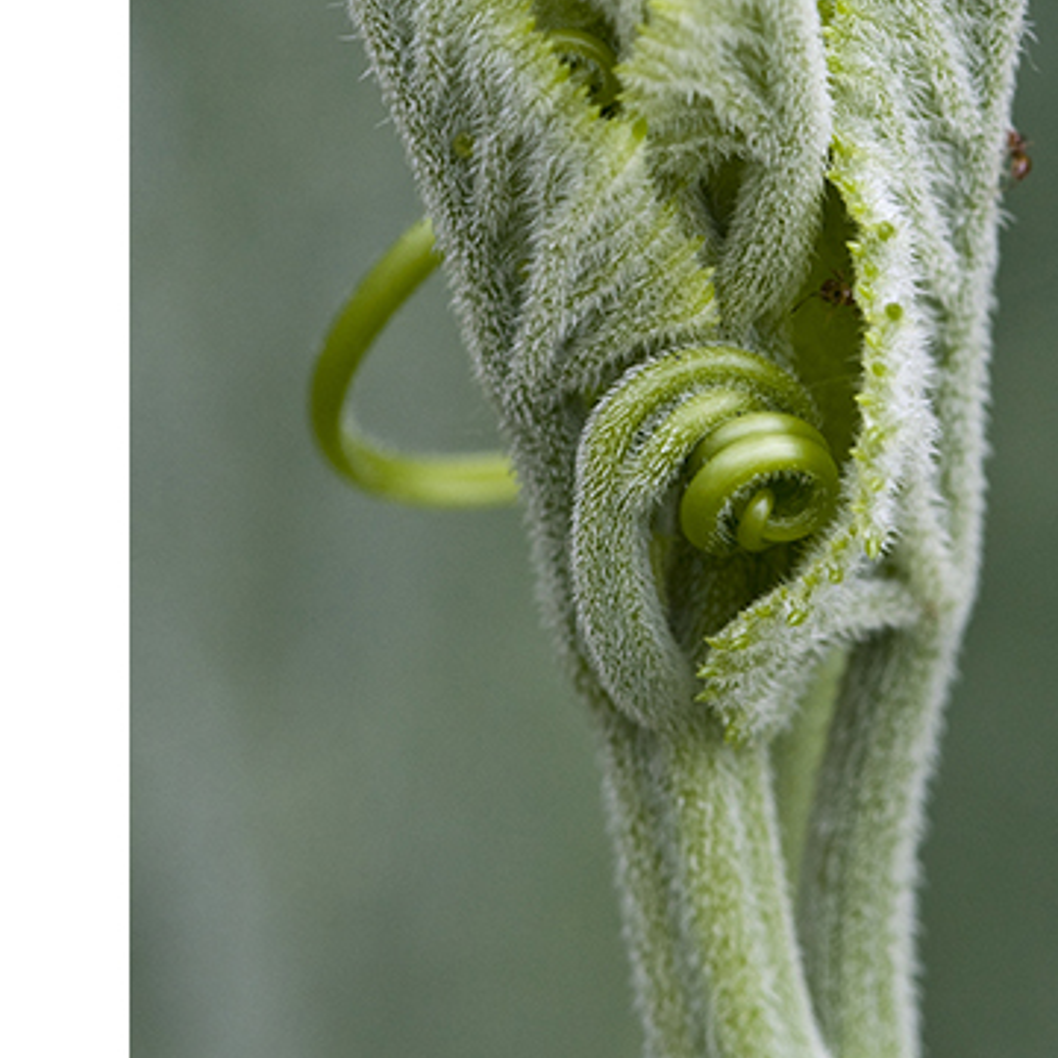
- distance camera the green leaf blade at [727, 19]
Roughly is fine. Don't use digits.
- Twelve centimetres
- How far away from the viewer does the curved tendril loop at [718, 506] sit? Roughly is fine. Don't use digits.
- Twelve centimetres
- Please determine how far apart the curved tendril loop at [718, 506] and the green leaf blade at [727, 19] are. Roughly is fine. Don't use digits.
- Two centimetres
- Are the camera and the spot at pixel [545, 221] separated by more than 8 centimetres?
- Yes
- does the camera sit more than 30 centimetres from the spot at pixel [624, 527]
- No
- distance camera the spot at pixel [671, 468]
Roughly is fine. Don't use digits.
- Twelve centimetres
